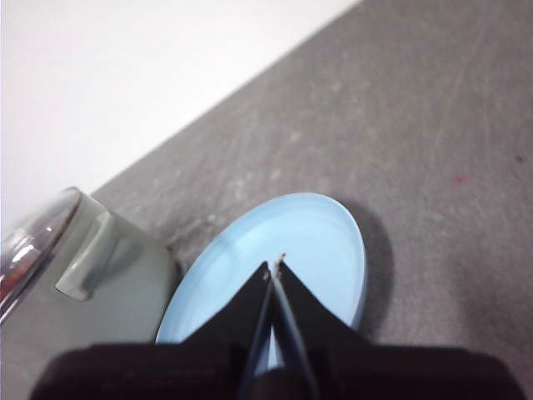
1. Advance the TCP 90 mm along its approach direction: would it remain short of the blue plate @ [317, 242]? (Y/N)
Y
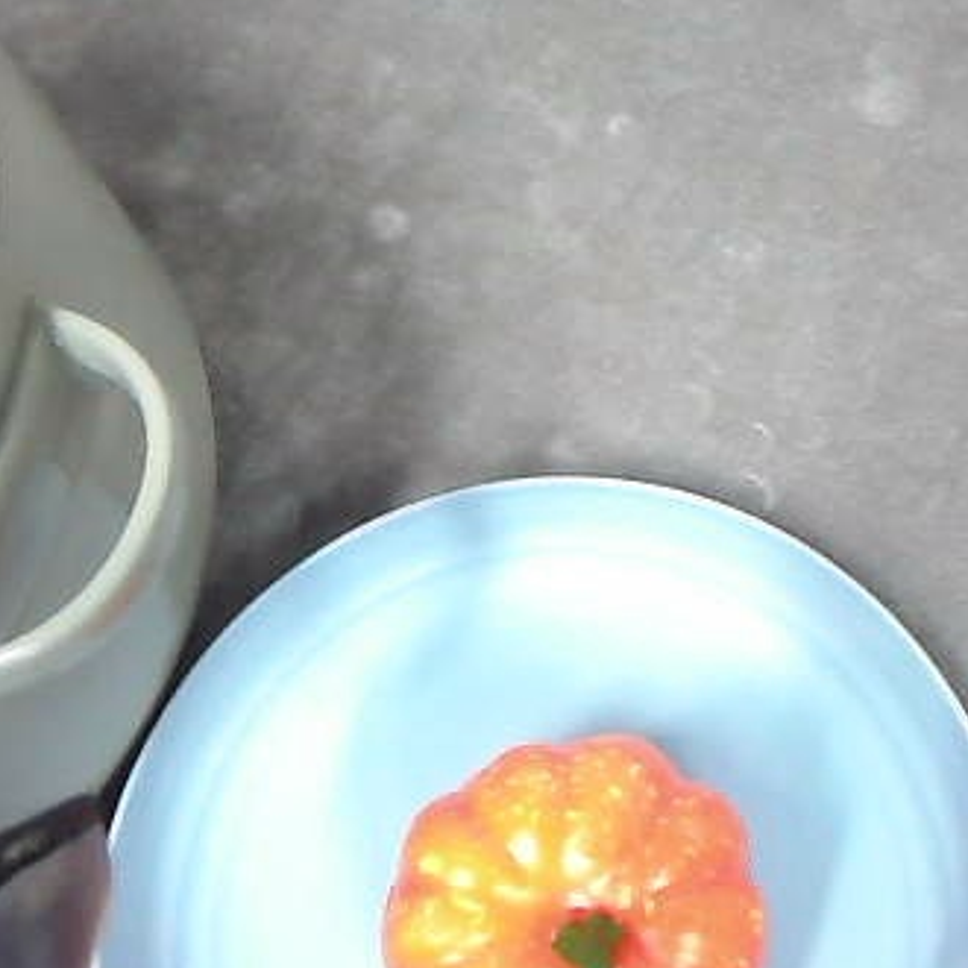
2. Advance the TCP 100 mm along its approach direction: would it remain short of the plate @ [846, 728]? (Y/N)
Y
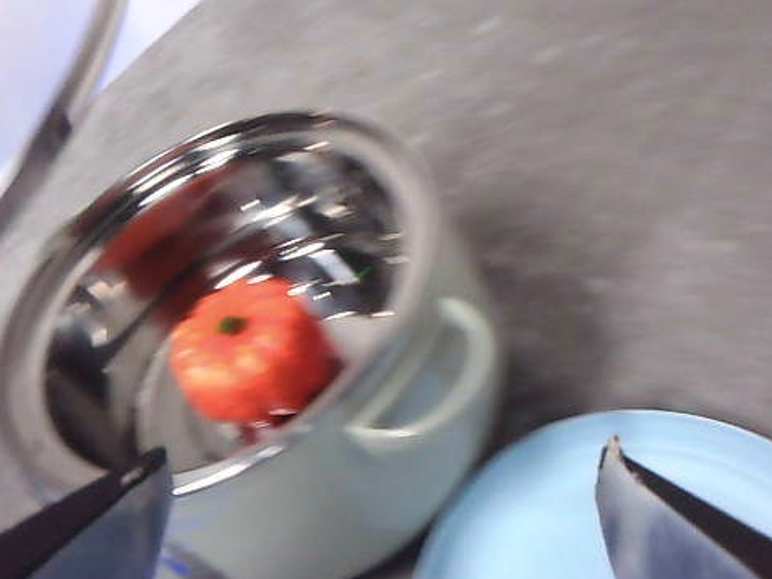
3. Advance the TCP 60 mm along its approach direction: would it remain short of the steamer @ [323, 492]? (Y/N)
Y
